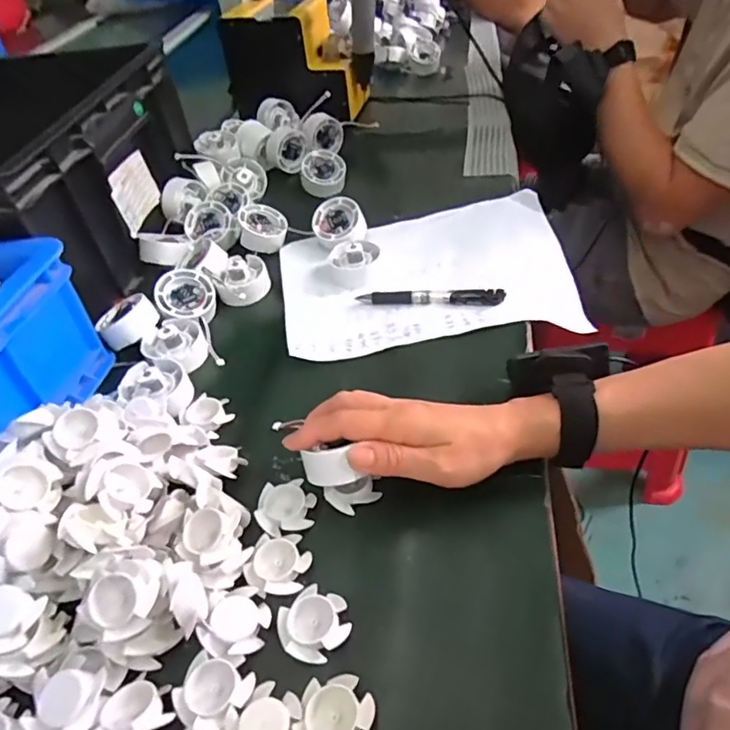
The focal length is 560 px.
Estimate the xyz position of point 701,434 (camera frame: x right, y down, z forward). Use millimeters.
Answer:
(217, 45, 348)

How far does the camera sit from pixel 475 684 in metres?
0.300

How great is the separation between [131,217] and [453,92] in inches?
22.09

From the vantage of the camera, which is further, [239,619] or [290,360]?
[290,360]

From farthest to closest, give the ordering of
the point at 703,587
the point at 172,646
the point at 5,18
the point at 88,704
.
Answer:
the point at 5,18 → the point at 703,587 → the point at 172,646 → the point at 88,704

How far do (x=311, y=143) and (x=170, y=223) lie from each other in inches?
8.86

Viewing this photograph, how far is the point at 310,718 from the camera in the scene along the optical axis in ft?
0.914

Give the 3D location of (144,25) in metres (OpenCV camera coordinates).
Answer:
(-0.605, -0.935, 1.620)

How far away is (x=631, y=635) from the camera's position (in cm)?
46.5

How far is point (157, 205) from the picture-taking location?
654 mm

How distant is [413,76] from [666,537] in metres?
0.981

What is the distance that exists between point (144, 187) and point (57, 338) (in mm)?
218

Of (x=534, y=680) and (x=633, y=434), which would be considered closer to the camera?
(x=534, y=680)

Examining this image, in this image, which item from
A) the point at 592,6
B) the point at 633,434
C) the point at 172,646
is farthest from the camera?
the point at 592,6

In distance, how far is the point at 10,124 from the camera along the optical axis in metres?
0.900

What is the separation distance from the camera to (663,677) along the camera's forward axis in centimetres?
43.1

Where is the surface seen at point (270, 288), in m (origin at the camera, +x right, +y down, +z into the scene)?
(-0.095, -0.077, 0.577)

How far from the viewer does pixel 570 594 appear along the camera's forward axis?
501 millimetres

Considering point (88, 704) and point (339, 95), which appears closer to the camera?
point (88, 704)

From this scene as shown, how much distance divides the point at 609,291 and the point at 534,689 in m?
0.662

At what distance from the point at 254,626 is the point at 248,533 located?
0.062 m

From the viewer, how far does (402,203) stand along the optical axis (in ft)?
2.697

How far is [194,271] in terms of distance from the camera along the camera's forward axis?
21.94 inches
